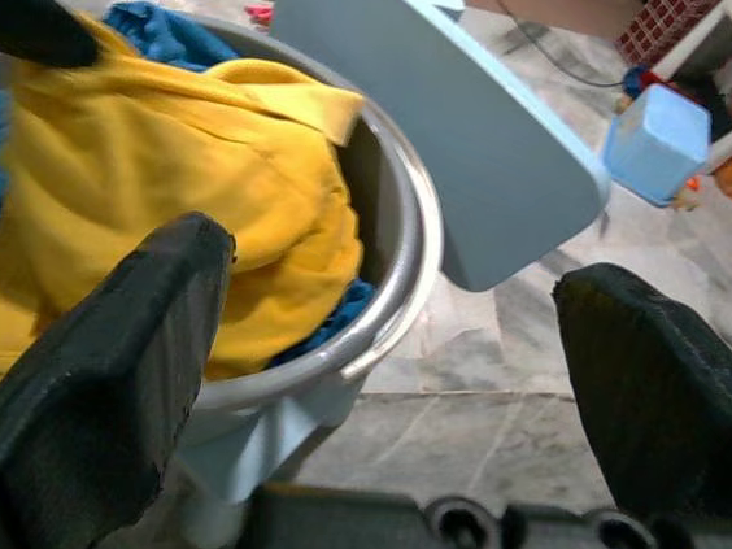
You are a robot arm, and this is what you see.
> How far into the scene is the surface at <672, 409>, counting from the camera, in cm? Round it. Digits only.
7
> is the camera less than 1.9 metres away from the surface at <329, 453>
Yep.
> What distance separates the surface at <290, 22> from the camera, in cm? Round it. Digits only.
50
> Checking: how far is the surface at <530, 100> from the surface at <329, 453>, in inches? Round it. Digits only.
25
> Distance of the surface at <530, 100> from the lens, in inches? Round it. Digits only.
16
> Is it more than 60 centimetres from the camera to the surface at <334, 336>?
Nope.
